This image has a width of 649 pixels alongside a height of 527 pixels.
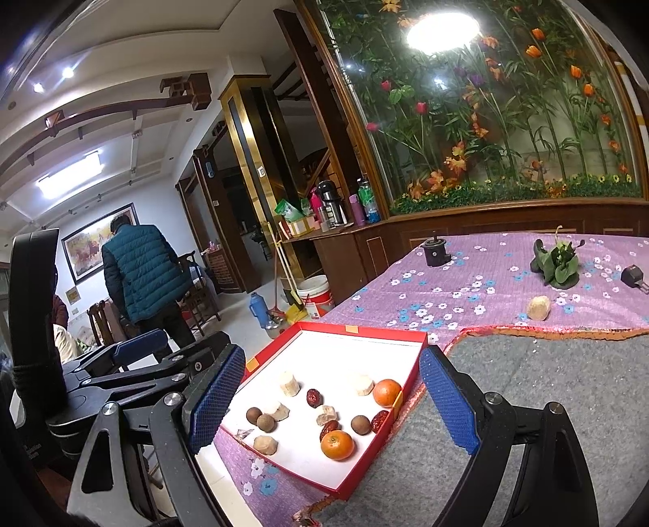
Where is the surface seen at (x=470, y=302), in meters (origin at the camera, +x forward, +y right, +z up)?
(0.421, 0.264, -0.044)

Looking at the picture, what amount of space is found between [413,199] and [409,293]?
1.165 metres

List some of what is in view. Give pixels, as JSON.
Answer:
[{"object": "white floor", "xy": [410, 367]}, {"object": "grey felt mat", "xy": [548, 385]}]

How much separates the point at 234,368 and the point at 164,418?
0.044 metres

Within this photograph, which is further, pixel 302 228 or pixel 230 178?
pixel 230 178

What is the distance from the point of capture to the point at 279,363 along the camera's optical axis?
41.8 centimetres

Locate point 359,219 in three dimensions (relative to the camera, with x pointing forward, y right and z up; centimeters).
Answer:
(172.4, 20.2, 42.2)

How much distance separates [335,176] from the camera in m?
2.101

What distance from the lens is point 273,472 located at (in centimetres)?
21.0

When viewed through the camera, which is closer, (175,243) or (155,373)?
(155,373)

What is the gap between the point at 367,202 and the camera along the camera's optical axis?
5.402 feet

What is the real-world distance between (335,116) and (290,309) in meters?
1.878

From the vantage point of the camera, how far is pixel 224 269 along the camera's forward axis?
412.0 cm

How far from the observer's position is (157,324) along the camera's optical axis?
1.213 meters

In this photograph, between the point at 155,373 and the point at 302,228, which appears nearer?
the point at 155,373

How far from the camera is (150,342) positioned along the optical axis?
0.566 feet

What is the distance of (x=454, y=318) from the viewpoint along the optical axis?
0.397m

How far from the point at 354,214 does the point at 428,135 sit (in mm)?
753
